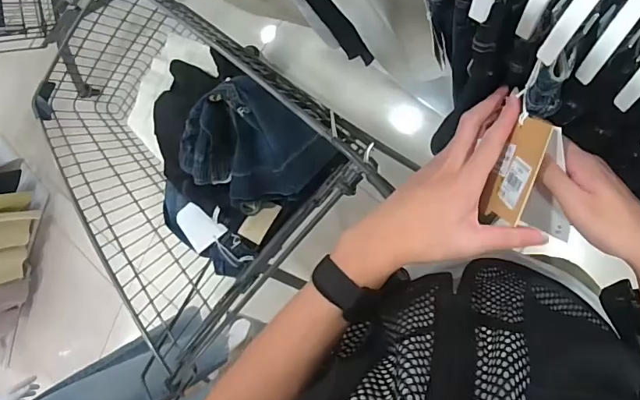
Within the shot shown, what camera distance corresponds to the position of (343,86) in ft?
4.755

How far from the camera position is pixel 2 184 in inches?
66.18

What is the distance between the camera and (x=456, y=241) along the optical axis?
0.384 m

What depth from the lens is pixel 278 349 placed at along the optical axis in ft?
1.322

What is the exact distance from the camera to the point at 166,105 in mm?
1095

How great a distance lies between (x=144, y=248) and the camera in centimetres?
93.6

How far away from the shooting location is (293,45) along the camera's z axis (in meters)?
1.617

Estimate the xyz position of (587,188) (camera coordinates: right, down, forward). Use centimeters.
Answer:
(20.6, -1.7, 33.2)

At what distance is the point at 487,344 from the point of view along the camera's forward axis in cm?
31.1

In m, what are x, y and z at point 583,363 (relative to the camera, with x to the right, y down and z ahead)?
(0.193, 0.114, 0.298)

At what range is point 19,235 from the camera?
1.719 m

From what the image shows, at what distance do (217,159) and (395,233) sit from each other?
19.28 inches

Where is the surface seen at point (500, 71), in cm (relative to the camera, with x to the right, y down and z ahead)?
(15.6, -12.0, 39.8)

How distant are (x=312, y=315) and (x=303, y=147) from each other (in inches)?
14.76
